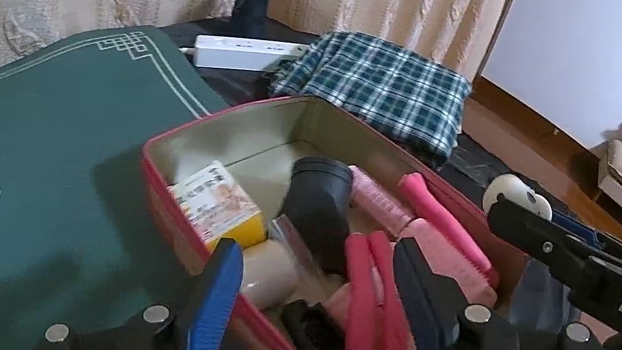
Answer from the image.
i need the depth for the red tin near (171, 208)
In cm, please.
Around 19.6 cm
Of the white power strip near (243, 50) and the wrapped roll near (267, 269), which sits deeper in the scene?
The white power strip
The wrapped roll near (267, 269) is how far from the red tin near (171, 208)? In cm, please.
Around 6.7 cm
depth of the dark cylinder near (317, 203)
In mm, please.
Around 244 mm
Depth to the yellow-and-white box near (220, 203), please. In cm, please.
Around 20.5 cm
